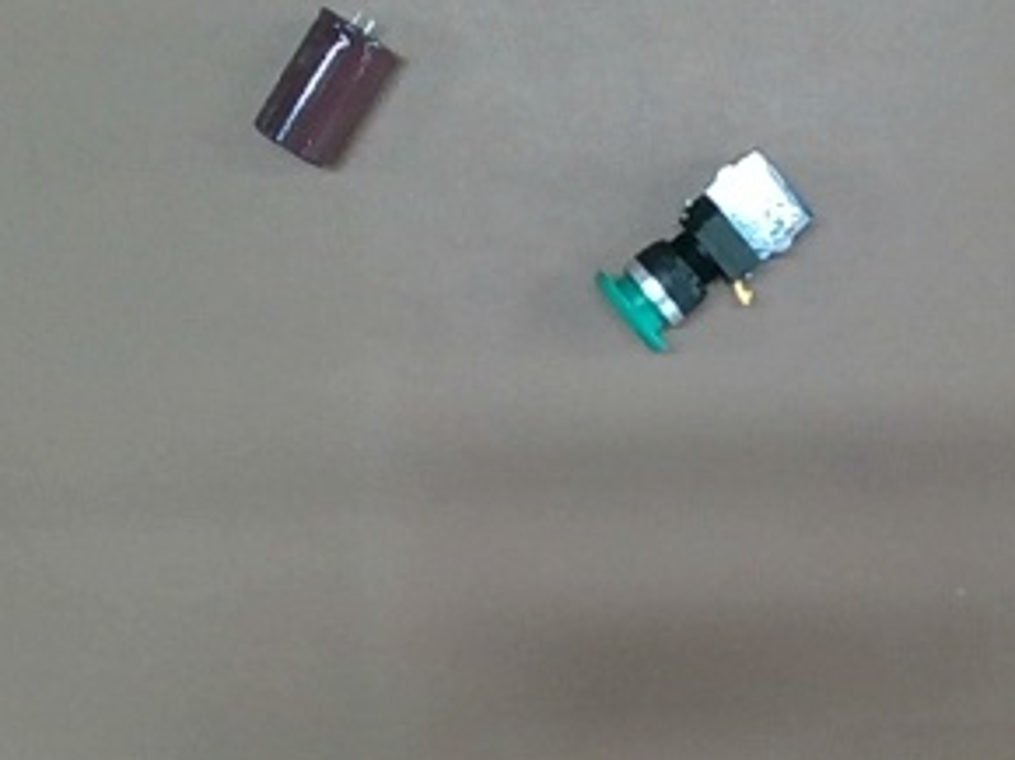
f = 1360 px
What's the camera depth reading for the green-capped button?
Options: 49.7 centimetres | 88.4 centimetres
49.7 centimetres
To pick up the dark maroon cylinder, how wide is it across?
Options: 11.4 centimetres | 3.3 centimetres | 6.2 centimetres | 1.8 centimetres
3.3 centimetres
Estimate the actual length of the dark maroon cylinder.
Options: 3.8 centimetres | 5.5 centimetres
5.5 centimetres
